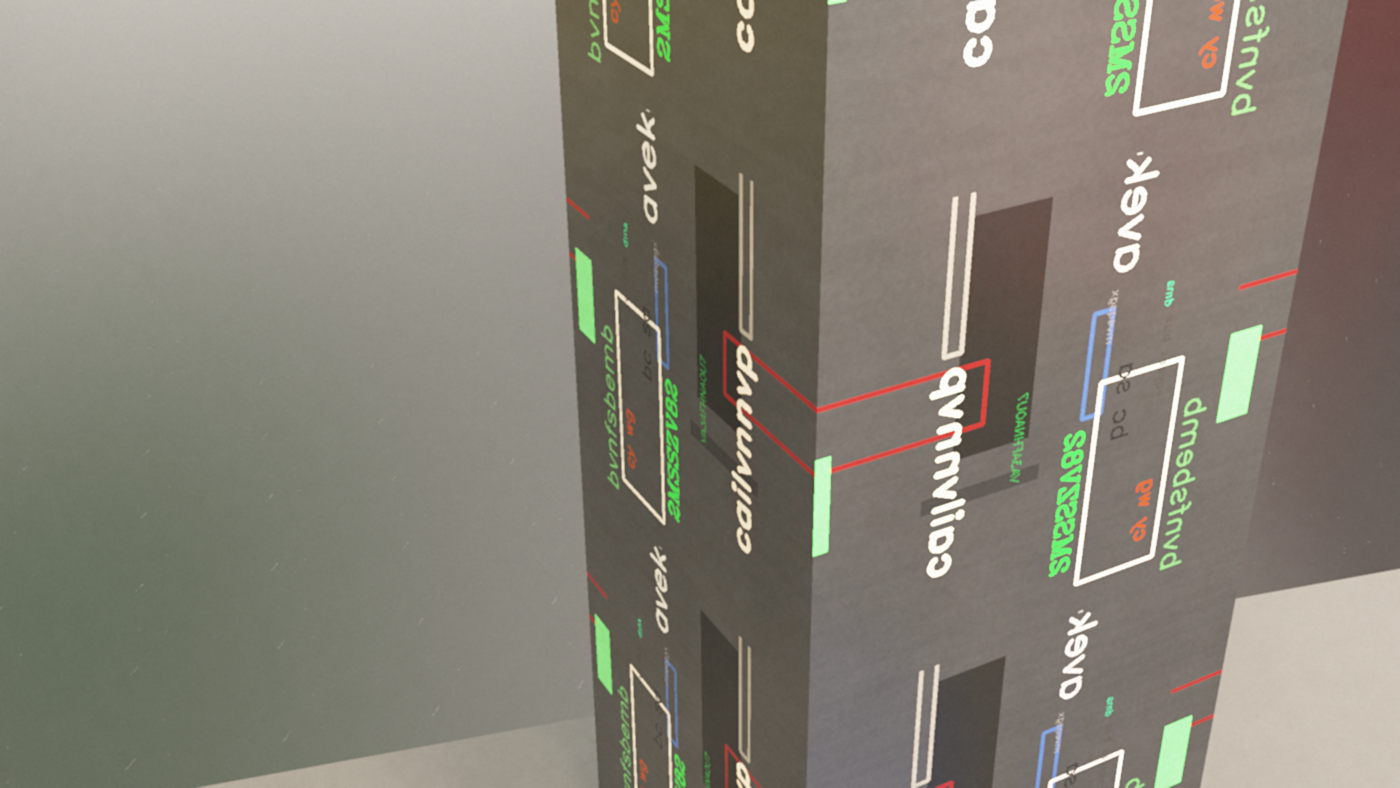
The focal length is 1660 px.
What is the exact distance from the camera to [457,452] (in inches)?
84.37

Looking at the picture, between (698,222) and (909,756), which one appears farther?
(909,756)

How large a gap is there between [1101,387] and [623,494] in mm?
76

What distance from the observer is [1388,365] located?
2.316m

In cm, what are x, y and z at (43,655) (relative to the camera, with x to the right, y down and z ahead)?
(-71.1, 28.3, 179.2)

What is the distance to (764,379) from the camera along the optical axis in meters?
0.196

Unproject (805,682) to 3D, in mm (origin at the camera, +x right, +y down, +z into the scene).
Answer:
(13, 36, 207)

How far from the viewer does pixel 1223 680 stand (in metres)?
0.336

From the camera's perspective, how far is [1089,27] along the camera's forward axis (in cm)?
18.0

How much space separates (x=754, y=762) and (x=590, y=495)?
54 mm

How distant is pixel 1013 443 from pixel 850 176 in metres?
0.048

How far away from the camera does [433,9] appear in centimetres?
381.8

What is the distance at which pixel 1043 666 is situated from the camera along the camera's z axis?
0.227m

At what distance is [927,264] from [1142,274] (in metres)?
0.034

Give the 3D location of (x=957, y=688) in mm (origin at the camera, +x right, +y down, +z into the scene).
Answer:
(34, 39, 221)

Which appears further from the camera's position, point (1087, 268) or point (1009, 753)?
point (1009, 753)

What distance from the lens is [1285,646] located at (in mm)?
345

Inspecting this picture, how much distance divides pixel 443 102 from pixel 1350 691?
10.113ft

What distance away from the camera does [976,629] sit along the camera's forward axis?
0.712ft

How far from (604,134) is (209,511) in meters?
1.912

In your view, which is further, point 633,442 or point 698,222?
point 633,442
